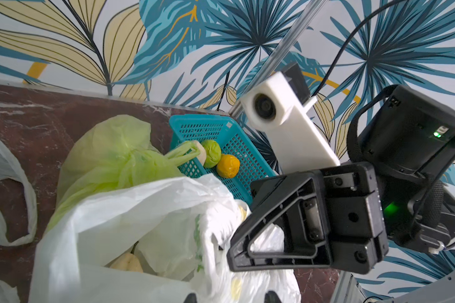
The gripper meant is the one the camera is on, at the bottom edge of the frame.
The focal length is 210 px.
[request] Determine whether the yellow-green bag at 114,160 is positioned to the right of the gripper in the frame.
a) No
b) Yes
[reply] a
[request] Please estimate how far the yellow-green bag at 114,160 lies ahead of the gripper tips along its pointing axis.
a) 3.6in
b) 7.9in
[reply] b
